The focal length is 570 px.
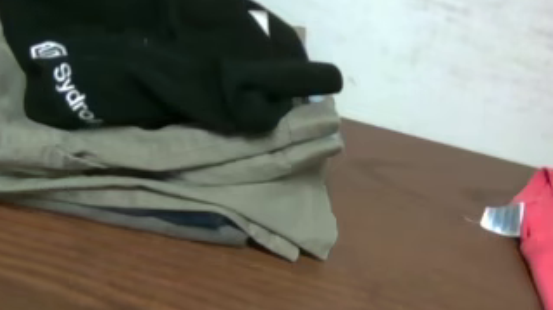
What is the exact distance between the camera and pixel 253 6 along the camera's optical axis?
46.6 cm

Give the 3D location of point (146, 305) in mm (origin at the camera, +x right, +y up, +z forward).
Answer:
(-76, -89, 328)

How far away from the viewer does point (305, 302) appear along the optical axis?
14.14 inches

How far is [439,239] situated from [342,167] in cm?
11.8

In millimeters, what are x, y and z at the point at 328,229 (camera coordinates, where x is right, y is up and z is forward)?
(37, -54, 402)

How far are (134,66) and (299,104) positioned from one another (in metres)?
0.111

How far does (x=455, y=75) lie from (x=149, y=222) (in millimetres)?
369

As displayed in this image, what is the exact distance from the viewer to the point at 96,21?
16.50 inches

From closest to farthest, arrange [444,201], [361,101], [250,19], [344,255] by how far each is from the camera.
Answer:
1. [344,255]
2. [250,19]
3. [444,201]
4. [361,101]

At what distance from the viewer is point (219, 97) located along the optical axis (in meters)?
0.370

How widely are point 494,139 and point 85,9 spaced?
17.22 inches

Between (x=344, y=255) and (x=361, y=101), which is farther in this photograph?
(x=361, y=101)

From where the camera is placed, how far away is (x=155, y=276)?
1.149ft

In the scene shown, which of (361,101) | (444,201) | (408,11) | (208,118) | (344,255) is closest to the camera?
(208,118)

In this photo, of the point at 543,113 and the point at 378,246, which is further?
the point at 543,113

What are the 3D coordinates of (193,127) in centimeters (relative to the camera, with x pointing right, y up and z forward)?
(-5.4, 1.8, 37.3)

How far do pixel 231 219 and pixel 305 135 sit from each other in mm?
76

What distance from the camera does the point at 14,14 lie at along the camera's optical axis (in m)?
0.392

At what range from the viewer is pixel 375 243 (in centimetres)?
43.2

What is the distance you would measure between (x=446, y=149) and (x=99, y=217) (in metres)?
0.385

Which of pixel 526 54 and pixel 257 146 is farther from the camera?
pixel 526 54

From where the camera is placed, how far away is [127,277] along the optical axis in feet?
1.132

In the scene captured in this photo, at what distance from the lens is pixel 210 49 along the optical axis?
0.402 metres
